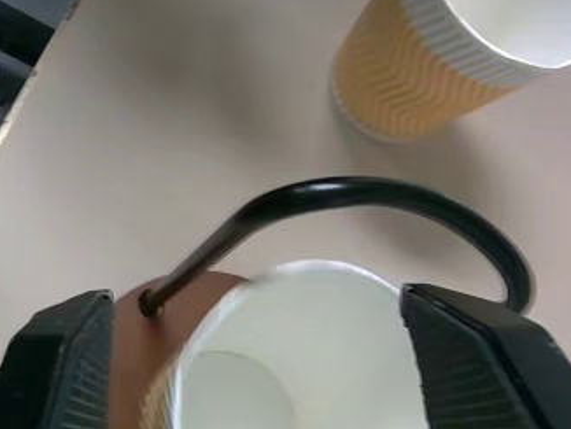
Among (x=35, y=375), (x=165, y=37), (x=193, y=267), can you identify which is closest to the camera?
(x=35, y=375)

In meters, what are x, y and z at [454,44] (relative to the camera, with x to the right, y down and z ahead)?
(0.056, -0.058, 0.246)

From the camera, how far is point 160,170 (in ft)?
0.868

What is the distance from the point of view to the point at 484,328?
84 mm

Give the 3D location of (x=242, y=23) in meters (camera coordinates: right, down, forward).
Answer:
(-0.019, -0.085, 0.309)

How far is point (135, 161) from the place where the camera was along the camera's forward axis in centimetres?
26.1

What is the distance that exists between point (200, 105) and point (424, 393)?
0.666 feet

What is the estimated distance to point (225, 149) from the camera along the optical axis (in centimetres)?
28.2

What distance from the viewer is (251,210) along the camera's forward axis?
6.23 inches

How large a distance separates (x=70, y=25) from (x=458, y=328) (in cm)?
23.0

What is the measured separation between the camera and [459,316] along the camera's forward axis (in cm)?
9.0

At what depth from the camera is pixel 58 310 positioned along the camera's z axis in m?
0.089

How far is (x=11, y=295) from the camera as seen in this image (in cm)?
22.5

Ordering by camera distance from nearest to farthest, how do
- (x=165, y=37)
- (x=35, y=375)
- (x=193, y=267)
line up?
(x=35, y=375)
(x=193, y=267)
(x=165, y=37)

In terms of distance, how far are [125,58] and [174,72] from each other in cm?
2.1

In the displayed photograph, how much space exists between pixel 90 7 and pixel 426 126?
0.483 feet

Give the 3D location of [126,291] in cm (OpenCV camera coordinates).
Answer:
(-5.7, 2.8, 24.4)

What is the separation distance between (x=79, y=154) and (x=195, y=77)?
63 millimetres

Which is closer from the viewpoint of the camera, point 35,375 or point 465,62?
point 35,375

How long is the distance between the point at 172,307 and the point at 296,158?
0.089m

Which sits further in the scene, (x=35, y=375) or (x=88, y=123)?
(x=88, y=123)

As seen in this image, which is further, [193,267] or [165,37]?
[165,37]

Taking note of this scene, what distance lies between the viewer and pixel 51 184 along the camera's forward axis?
24.3cm
